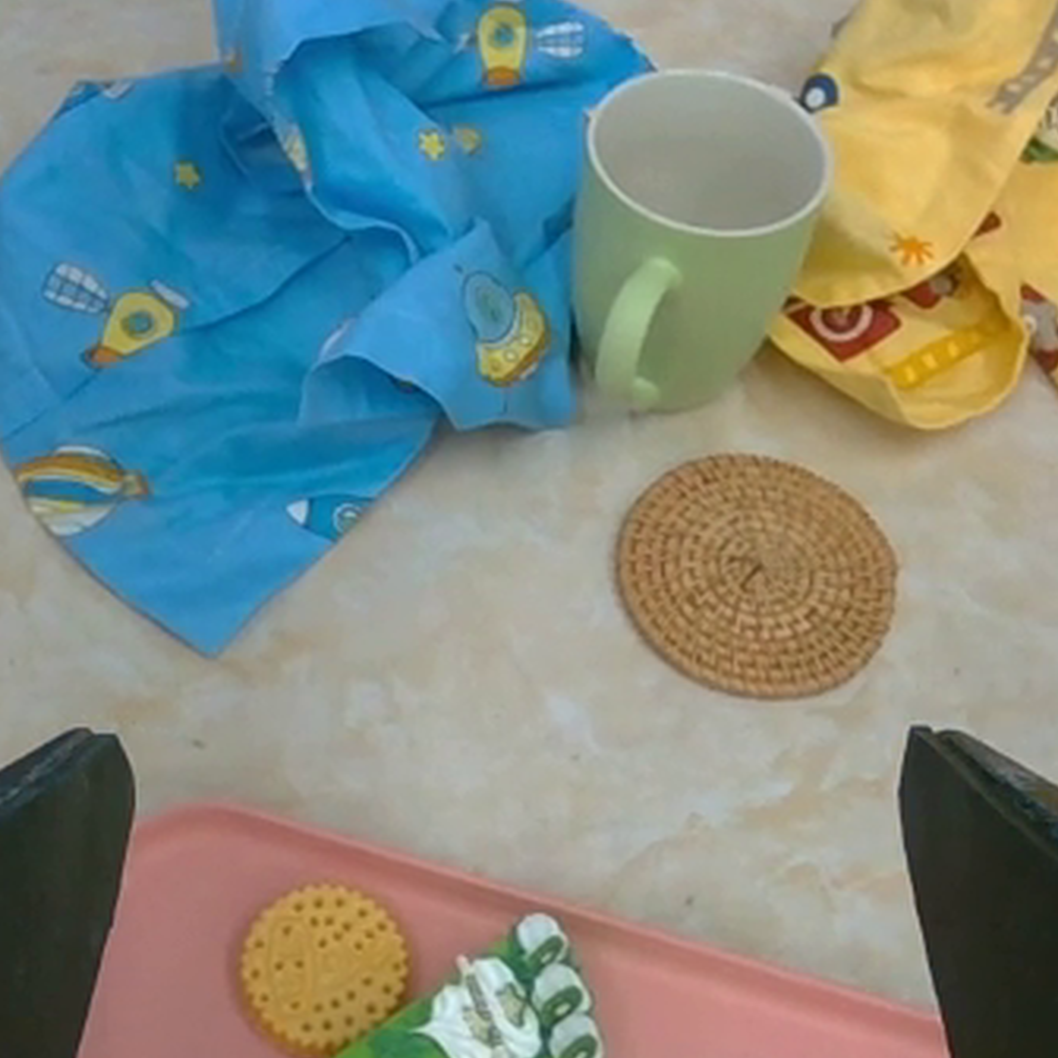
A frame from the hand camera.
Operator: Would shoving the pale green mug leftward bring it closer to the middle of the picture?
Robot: Yes.
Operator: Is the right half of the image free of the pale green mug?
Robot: No.
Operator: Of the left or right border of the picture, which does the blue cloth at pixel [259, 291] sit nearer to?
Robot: Left.
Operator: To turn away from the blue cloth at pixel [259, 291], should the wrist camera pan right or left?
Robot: Right.
